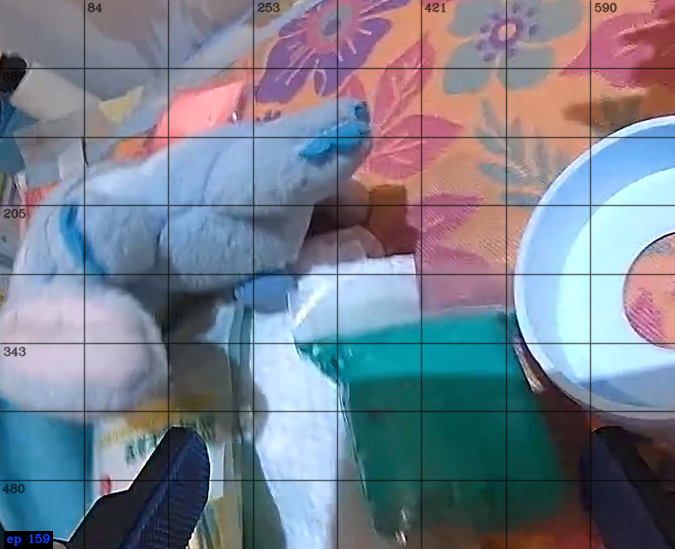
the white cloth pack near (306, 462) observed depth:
13.0 cm
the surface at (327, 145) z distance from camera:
11.5 cm
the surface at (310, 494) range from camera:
12.7 cm
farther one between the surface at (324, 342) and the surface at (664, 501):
The surface at (324, 342)
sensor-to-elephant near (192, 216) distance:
12.6 cm
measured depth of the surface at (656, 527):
7.2 cm
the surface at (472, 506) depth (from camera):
9.9 cm
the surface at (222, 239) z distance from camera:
12.8 cm
